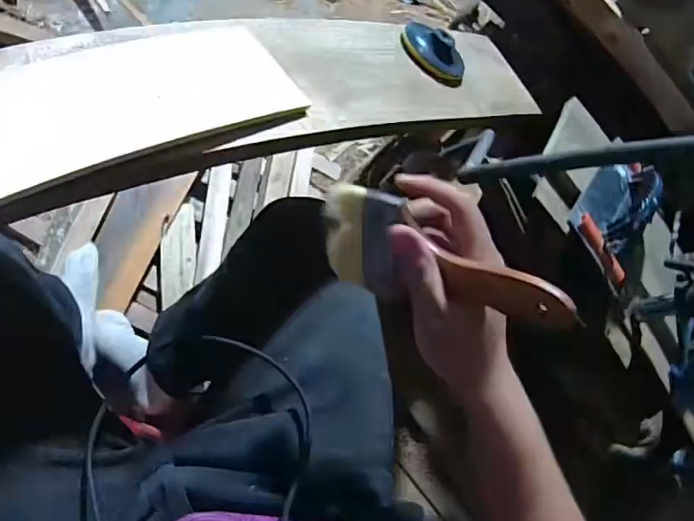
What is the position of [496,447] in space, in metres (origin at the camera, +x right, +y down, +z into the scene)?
(0.111, 0.126, 0.350)

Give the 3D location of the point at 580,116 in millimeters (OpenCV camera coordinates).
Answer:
(307, -190, 622)

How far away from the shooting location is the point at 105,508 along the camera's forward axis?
36.0 centimetres

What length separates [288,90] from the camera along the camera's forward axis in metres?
0.430

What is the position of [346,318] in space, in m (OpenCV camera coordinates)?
(0.000, 0.060, 0.546)

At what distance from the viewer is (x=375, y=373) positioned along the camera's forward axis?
55.3cm

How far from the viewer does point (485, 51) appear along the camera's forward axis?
0.715 m

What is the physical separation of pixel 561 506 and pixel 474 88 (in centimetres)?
49.6

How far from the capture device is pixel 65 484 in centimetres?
34.5

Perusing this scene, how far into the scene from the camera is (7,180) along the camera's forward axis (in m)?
0.272

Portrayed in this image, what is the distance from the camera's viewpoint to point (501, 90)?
0.676 meters

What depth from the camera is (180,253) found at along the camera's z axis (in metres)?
1.008

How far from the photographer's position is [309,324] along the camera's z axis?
0.514 metres
